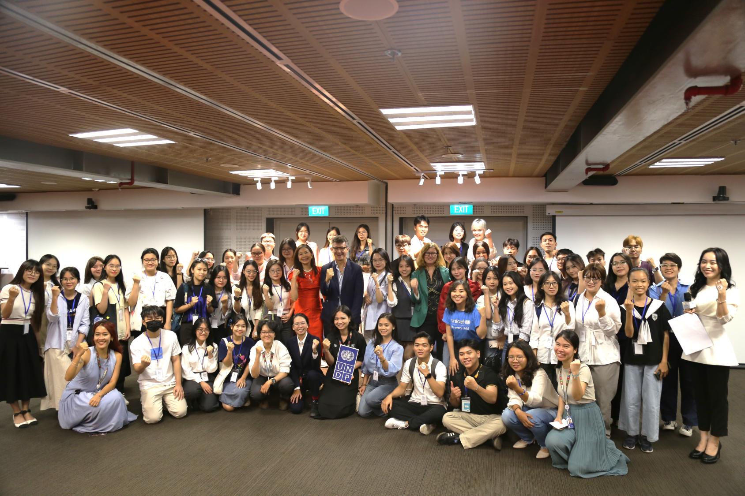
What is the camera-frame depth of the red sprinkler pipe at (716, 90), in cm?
302.1
